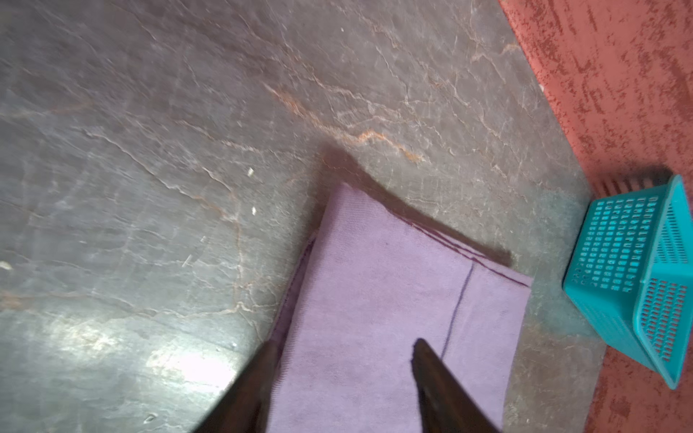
Measured sideways from the fingers, the position of the trousers @ (375, 299) is 29 mm right.
Along where the gripper points, the separation between its tips and the trousers @ (375, 299) is 103 mm.
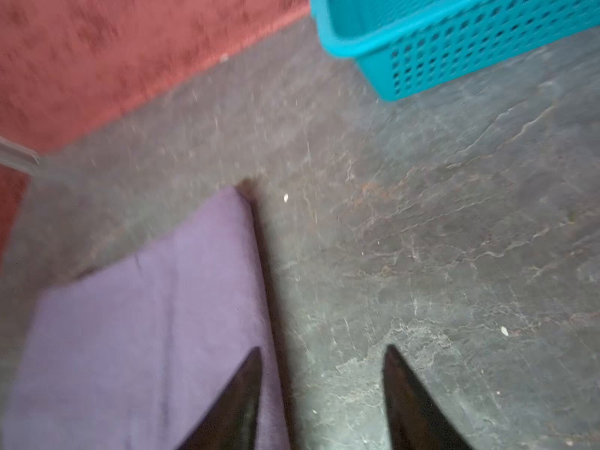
Measured sideways from the fingers, the position of the teal perforated basket @ (451, 50) is 111 mm right.
Along where the gripper points, the separation between its tips and the teal perforated basket @ (451, 50) is 195 mm.
